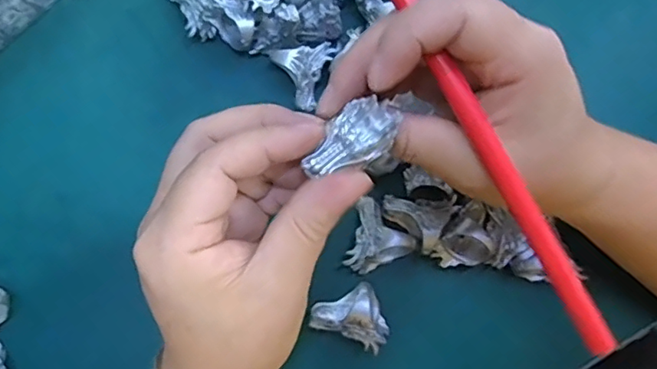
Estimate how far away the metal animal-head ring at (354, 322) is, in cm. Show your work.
Edge pixels: (312, 306), (387, 338)
Actual size ≈ 4.2 cm
Size in pixels = √((387 − 312)² + (338 − 306)²) = 82 px
Focal length ≈ 550 px
Depth = focal length × actual size ÷ size in pixels = 550 × 4.2 ÷ 82 = 28.2 cm
